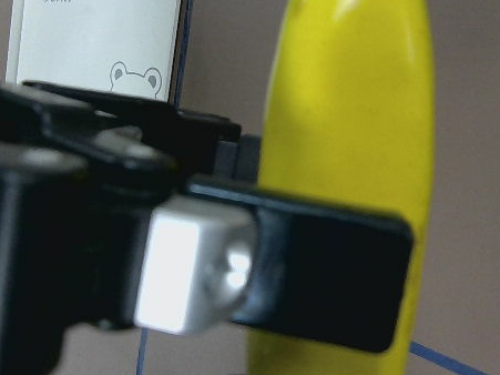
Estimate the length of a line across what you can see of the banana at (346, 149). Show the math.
Actual size ≈ 3.7 cm
Endpoints: (263, 144), (432, 155)
Size in the image = sqrt((432 - 263)^2 + (155 - 144)^2) = 169 px
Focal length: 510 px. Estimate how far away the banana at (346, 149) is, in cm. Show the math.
Distance = focal length * actual size / size in the image = 510 * 3.7 / 169 = 11.2 cm
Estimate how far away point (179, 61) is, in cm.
60.2
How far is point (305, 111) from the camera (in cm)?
10.7
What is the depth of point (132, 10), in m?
0.65
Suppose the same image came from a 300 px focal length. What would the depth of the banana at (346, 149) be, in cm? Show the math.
Distance = focal length * actual size / size in the image = 300 * 3.7 / 169 = 6.6 cm
